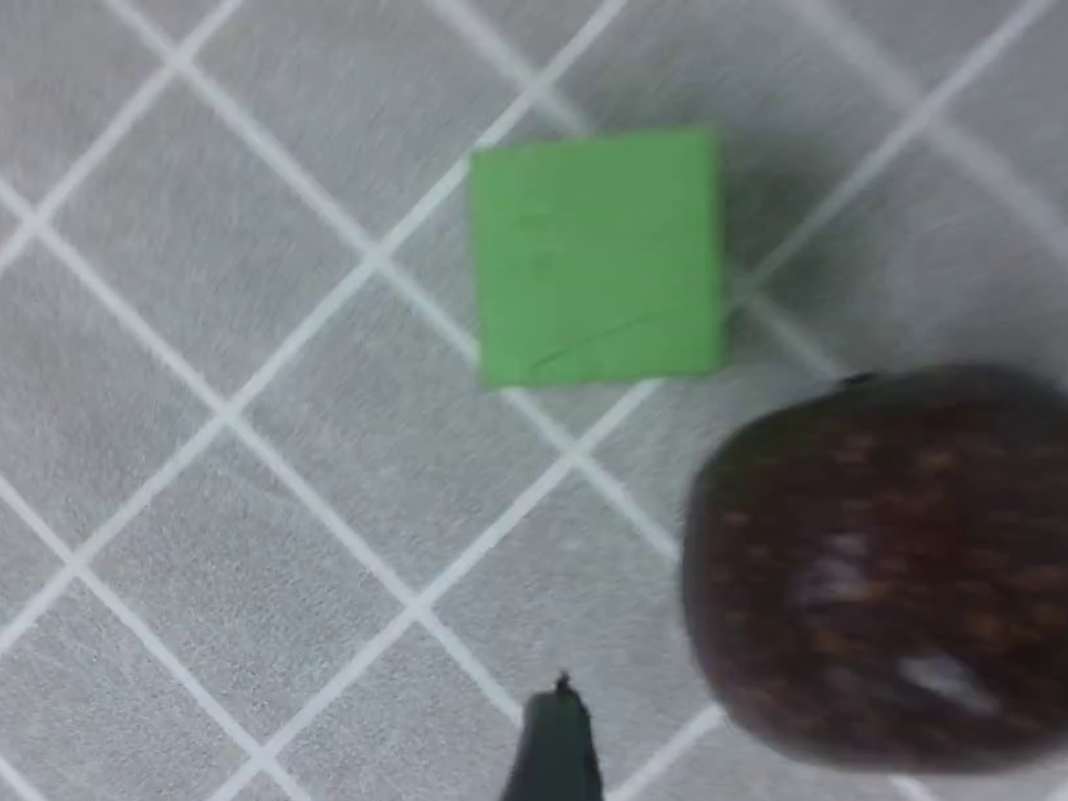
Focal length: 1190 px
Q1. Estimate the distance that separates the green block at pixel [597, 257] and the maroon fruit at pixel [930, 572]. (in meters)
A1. 0.062

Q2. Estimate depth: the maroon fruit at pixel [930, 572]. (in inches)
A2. 5.5

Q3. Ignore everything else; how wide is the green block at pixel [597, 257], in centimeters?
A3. 3.5

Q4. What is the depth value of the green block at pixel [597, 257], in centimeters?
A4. 16.7

